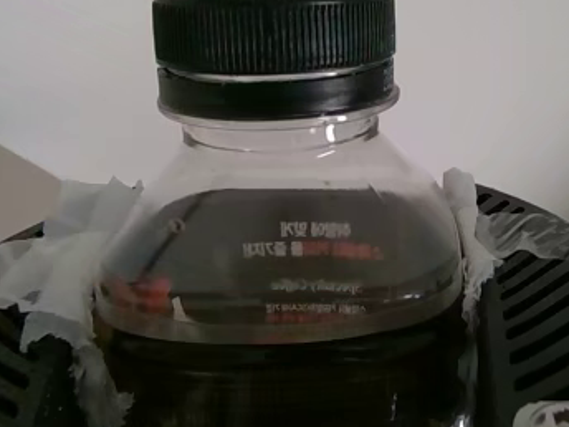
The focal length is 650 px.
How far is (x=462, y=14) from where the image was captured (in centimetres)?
71.8

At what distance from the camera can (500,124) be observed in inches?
37.03

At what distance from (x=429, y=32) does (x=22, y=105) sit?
1.639 ft

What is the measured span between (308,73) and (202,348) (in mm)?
40

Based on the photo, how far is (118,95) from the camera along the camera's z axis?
2.707ft

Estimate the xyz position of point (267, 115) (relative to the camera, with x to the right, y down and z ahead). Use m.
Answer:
(-0.002, -0.014, 0.093)

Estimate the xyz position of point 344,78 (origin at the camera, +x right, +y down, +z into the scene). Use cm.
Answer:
(0.9, -2.0, 9.3)

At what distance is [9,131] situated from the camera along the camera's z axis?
854mm

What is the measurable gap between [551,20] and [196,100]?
779 millimetres

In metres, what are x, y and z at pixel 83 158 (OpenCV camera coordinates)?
(-0.287, -0.081, 0.955)

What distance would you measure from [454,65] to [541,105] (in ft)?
0.664

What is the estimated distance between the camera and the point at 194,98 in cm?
9.6

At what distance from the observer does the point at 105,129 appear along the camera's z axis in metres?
0.902

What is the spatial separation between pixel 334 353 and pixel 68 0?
26.78 inches

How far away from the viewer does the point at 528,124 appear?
955 millimetres

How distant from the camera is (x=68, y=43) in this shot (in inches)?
28.80

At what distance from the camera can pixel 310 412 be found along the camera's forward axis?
8.9 cm
